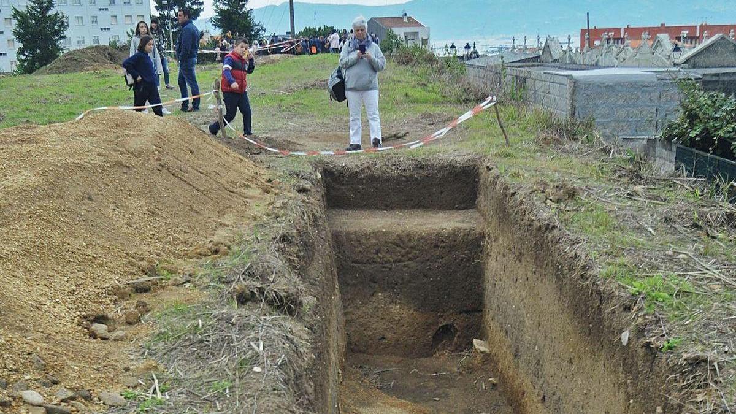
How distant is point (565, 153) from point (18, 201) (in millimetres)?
6390

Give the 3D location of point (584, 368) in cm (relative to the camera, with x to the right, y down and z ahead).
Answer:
(162, 120, 532)

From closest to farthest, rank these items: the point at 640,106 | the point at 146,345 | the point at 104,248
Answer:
the point at 146,345 < the point at 104,248 < the point at 640,106

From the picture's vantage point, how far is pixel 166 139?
24.4 ft

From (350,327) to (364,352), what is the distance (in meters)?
0.35

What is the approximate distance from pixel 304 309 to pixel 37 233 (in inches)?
73.2

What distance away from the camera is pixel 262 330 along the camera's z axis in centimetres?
422

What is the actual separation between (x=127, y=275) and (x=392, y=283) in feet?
13.3

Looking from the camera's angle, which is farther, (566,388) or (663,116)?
(663,116)

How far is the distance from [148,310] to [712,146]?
6.61m

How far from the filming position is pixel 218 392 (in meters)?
3.56

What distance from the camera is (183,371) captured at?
376cm

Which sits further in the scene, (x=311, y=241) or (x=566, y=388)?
(x=311, y=241)

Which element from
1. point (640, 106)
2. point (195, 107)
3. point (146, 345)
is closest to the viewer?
point (146, 345)

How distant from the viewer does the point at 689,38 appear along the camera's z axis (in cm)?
4278

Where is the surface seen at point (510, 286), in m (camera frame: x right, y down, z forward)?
(1.45, 0.81, 7.26)

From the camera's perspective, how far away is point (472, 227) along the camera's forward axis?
8352 millimetres

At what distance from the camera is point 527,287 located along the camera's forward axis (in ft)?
22.0

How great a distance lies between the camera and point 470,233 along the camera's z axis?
8.29 m

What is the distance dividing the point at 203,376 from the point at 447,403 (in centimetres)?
410

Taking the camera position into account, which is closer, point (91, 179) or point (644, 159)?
point (91, 179)

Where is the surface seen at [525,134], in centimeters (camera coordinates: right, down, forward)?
(225, -104, 1016)

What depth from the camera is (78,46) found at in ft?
215
